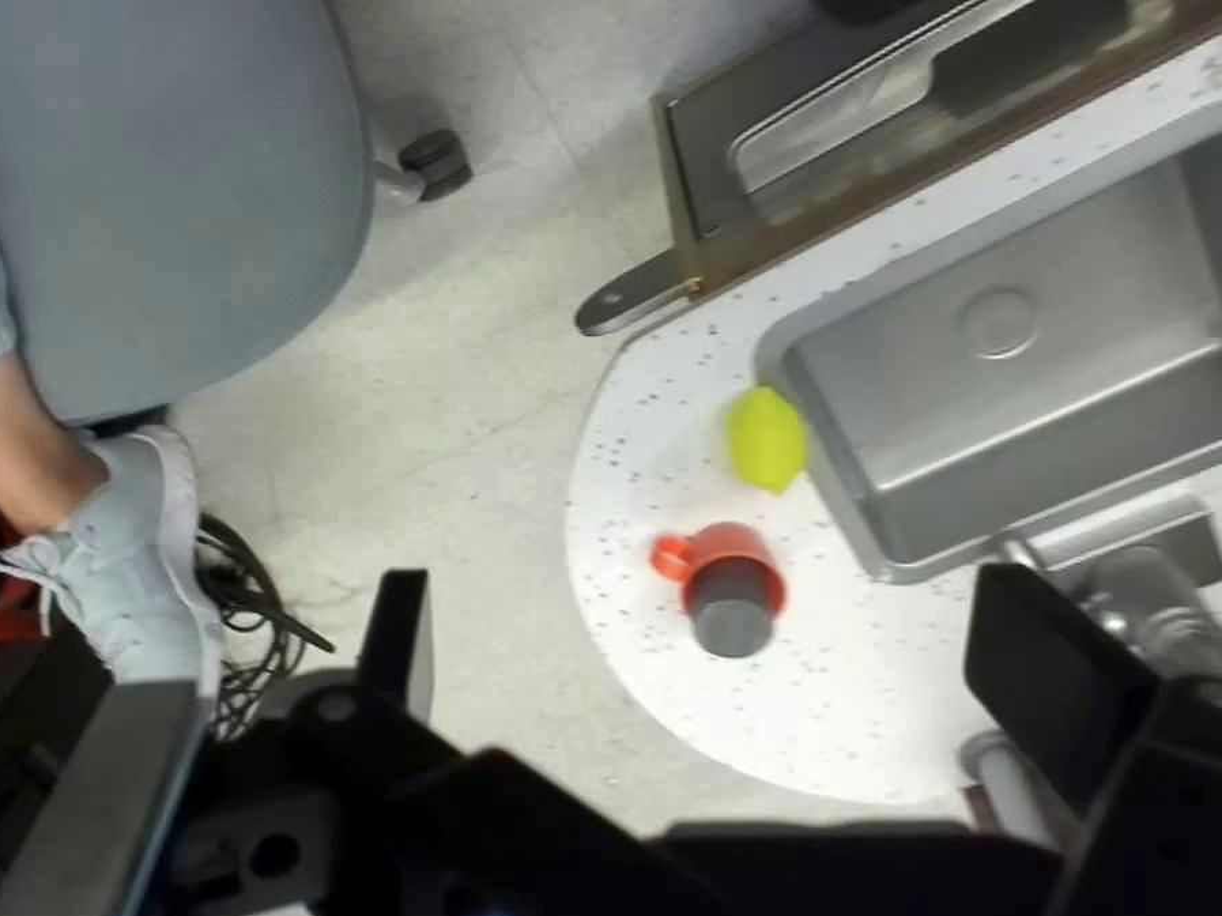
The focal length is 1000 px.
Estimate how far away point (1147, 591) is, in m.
0.538
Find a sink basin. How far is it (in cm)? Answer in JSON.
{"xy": [1038, 328], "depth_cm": 56.5}
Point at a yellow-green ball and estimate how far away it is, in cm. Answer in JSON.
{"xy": [766, 438], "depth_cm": 50.4}
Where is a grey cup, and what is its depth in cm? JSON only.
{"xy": [731, 629], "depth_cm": 52.4}
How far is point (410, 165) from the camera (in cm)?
100.9
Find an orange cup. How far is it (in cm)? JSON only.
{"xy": [720, 543], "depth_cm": 56.6}
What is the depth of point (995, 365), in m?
0.578
